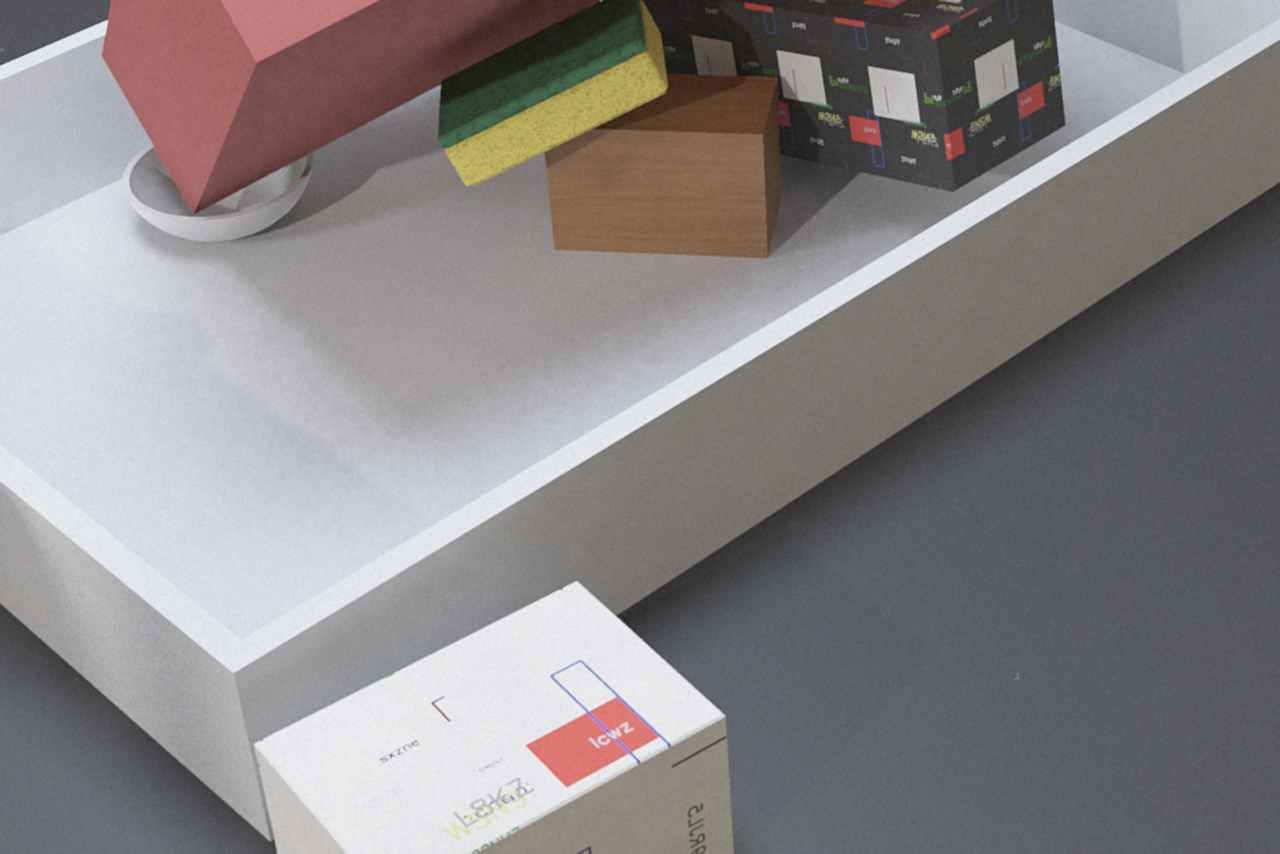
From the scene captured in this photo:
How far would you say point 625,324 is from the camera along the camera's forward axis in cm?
102.9

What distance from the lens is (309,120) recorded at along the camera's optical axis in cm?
101.6

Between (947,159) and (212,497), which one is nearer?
(212,497)

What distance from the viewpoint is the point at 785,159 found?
3.690 feet

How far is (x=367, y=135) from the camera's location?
1.166m

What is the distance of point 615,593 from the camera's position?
2.899 feet

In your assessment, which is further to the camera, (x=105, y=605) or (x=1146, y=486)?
(x=1146, y=486)

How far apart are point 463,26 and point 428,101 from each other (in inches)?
7.35

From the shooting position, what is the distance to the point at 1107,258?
1.017 m

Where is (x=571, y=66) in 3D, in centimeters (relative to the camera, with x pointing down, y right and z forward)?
(-14.6, -2.8, 100.5)

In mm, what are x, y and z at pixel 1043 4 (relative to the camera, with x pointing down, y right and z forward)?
(-176, 168, 1033)

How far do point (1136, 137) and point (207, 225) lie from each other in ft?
1.291

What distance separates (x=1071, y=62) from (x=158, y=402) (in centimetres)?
46.4

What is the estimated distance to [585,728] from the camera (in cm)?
75.5

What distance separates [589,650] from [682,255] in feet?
1.052

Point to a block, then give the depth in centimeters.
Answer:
(674, 173), 104.3 centimeters

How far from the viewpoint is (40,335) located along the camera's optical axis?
1.050 metres

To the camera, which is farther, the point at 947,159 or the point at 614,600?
the point at 947,159
